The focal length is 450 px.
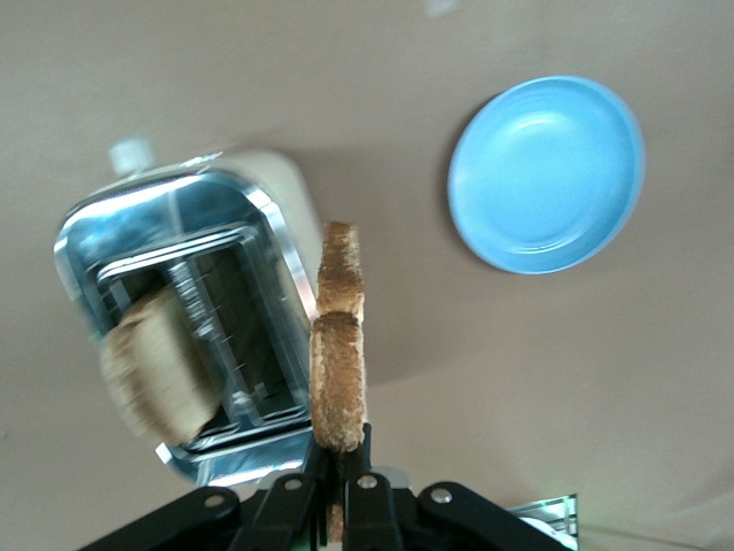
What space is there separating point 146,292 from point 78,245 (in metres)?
0.05

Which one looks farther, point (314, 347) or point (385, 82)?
point (385, 82)

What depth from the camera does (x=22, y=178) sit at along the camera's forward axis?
0.43 meters

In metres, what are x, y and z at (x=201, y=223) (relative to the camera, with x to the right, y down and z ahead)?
(-0.107, -0.036, 0.281)

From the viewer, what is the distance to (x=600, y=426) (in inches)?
23.19

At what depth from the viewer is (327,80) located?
1.399 ft

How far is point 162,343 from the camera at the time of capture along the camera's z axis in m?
0.30

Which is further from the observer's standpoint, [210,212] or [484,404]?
[484,404]

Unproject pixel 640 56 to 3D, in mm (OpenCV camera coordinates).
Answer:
(269, -223, 440)

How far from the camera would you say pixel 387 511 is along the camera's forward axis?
0.10 m

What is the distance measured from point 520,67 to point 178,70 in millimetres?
329

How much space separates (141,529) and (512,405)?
21.04 inches

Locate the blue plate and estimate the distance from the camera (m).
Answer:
(546,172), 0.463 m

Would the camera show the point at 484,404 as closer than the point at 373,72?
No

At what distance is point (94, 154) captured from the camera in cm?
43.2

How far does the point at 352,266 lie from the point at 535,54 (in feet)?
1.25

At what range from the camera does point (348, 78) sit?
0.43 m

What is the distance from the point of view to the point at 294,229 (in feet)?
1.04

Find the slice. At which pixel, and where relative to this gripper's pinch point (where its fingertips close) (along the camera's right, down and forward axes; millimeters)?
(340, 350), offset (1, -40, -26)
